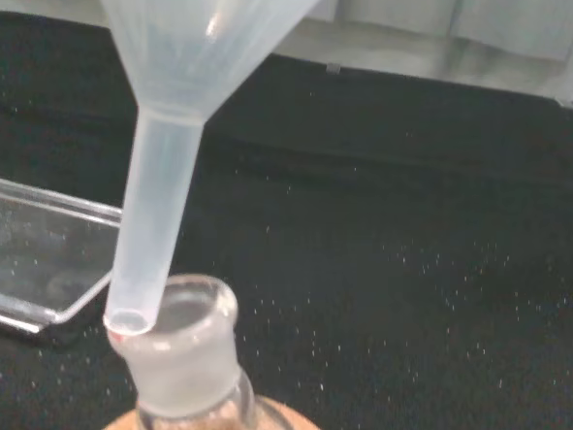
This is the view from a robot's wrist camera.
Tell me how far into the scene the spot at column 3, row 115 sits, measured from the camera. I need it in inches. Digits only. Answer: 18.4
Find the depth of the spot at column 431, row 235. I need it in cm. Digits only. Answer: 37.4
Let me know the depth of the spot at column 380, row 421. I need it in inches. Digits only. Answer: 9.0
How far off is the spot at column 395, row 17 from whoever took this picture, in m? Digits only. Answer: 1.082
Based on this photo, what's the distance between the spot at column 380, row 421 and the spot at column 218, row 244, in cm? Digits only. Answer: 14.2
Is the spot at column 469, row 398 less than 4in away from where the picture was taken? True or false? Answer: false
